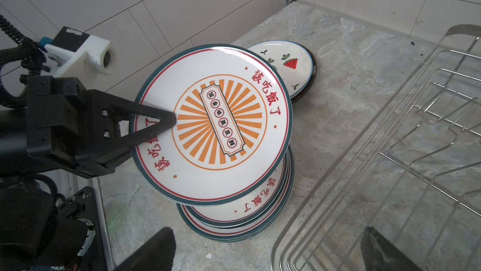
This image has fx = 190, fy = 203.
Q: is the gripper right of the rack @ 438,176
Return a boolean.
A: false
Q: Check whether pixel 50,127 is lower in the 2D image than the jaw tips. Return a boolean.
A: false
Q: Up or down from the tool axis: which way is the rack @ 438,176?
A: down
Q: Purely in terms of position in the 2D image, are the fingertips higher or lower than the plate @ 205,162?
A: lower
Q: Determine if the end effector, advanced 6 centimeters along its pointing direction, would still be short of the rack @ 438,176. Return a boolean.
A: true
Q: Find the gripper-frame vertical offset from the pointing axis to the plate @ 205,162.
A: down: 3.8 centimeters
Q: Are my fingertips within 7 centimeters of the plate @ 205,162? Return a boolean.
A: false
